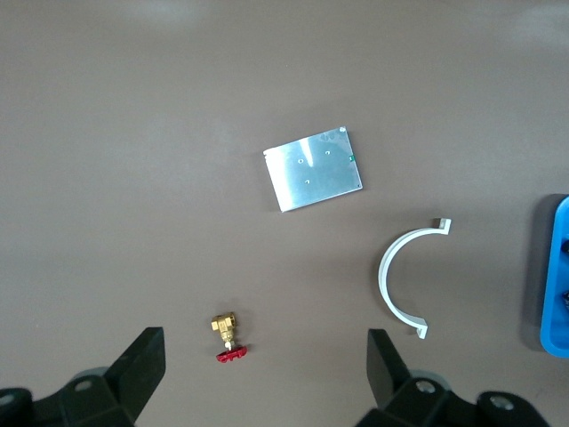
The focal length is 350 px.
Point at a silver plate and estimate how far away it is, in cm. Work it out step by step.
Location: (313, 169)
Edge pixels: (272, 181), (354, 156)
Size in the image = √((354 - 272)² + (181 - 156)²) = 86 px
Real size ≈ 13.1 cm
Distance from the camera = focal length · real size / size in the image = 350 · 13.1 / 86 = 53.3 cm
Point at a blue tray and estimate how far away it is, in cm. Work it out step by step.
Location: (556, 313)
Edge pixels: (554, 215), (554, 355)
Size in the image = 355 - 215 = 140 px
Real size ≈ 22.4 cm
Distance from the camera = focal length · real size / size in the image = 350 · 22.4 / 140 = 56.0 cm
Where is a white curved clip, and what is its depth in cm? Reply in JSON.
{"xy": [415, 322], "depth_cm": 55.5}
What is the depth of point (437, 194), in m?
0.560
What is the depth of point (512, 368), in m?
0.582
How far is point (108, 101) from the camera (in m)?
0.567
